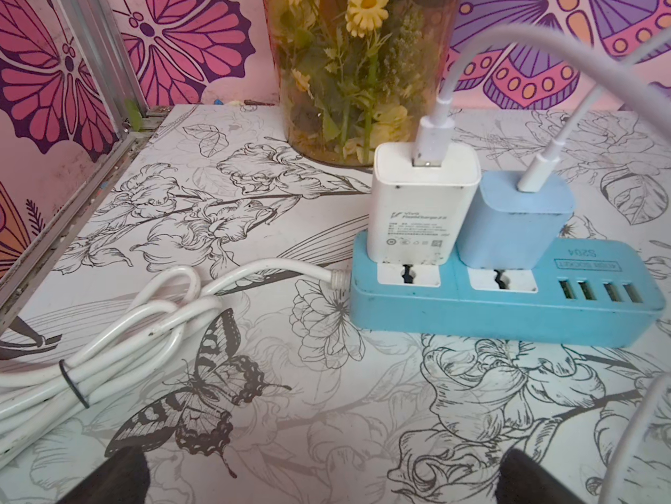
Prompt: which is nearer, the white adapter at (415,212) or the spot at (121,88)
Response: the white adapter at (415,212)

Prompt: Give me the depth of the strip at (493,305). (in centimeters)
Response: 19.1 centimeters

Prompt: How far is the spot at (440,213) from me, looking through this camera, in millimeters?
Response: 175 millimeters

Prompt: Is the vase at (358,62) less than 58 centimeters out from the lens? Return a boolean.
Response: true

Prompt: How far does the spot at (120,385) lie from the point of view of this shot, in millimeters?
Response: 176 millimeters

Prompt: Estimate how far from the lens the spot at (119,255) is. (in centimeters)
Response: 25.3 centimeters

